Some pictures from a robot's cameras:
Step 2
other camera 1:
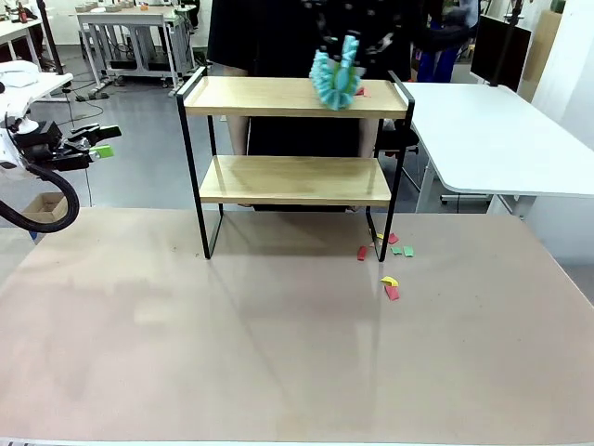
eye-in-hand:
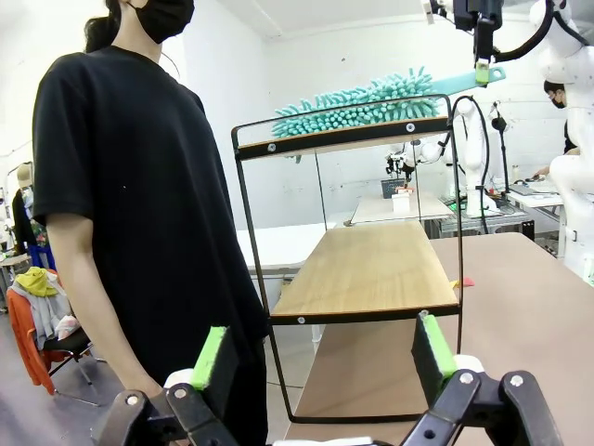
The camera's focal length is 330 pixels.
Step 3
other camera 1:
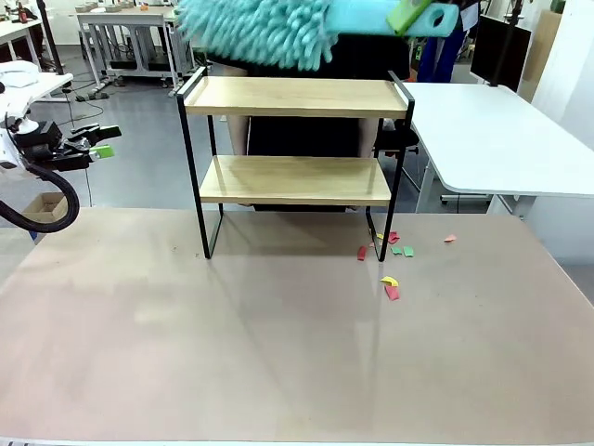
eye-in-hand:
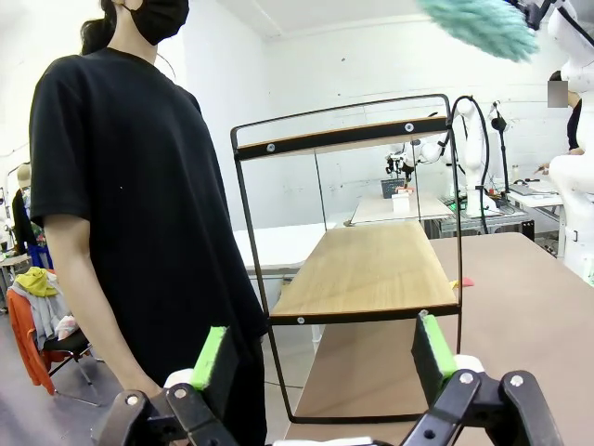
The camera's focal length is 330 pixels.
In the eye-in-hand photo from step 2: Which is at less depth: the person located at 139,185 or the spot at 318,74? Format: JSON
{"value": "person located at 139,185"}
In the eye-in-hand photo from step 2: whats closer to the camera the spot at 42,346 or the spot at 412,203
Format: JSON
{"value": "spot at 42,346"}
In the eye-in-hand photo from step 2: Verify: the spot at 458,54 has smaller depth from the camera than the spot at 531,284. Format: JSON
{"value": false}
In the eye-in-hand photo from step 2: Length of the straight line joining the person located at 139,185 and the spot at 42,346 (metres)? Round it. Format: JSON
{"value_m": 1.4}
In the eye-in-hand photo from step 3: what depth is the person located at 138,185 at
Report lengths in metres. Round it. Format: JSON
{"value_m": 0.4}
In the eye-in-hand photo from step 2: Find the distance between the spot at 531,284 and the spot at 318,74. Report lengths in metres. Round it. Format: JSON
{"value_m": 3.1}
